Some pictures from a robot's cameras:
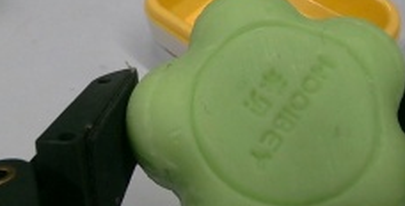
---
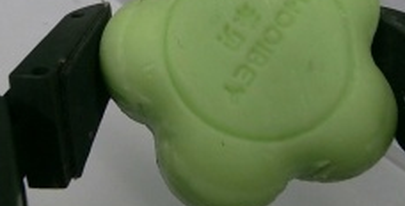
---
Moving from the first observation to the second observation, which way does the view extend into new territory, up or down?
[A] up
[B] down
B
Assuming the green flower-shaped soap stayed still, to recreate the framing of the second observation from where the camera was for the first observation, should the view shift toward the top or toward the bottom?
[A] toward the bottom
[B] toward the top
A
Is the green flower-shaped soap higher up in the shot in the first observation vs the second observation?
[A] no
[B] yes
A
